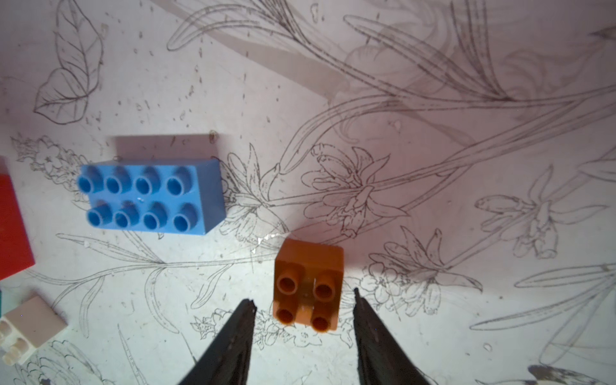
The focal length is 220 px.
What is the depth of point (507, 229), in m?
0.097
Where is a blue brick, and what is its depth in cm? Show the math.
Pixel: (150, 197)
Opposite edges: (89, 199), (223, 197)
Span in pixels = √((223 - 89)² + (199 - 197)²) = 134 px
Actual span ≈ 6.6 cm
Depth = focal length × actual span / span in pixels = 220 × 6.6 / 134 = 10.8 cm
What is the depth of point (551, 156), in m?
0.087
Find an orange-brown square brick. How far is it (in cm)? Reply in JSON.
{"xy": [308, 287], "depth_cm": 9.8}
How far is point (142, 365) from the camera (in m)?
0.167
